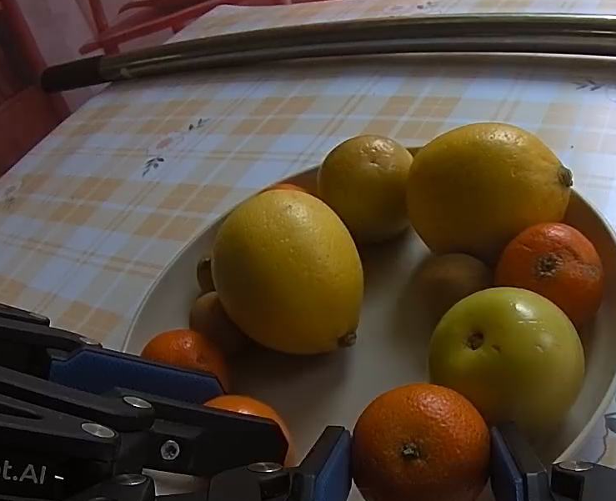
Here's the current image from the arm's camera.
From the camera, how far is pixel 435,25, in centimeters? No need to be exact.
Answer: 41 centimeters
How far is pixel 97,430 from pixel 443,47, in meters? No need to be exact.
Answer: 0.37 meters
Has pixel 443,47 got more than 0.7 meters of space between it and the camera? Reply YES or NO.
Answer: NO
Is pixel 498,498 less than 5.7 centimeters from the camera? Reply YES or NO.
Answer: NO
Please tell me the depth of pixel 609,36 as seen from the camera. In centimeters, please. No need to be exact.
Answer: 34 centimeters
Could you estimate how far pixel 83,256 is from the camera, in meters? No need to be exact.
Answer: 0.37 meters
